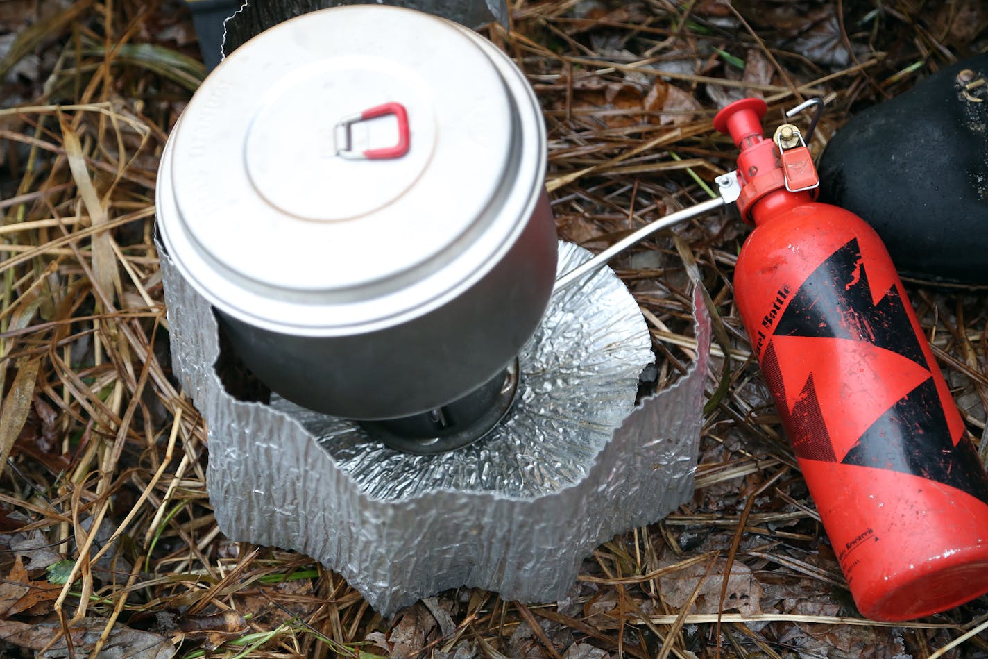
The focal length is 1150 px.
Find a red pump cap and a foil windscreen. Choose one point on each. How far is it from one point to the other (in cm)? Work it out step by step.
Red pump cap: pixel (752, 153), depth ≈ 55.1 cm
Foil windscreen: pixel (471, 489), depth ≈ 54.3 cm
Gap in the image plane ≈ 20.9 cm
Depth gap = 55.1 - 54.3 = 0.8 cm
Distance = sqrt(gap in the image plane^2 + depth gap^2) = sqrt(20.9^2 + 0.8^2) = 20.9 cm
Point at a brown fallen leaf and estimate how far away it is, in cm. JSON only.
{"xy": [711, 587], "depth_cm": 54.9}
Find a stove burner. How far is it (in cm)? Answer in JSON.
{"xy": [449, 419], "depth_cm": 55.2}
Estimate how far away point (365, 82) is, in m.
0.440
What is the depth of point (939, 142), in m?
0.571
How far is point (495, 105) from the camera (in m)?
0.432
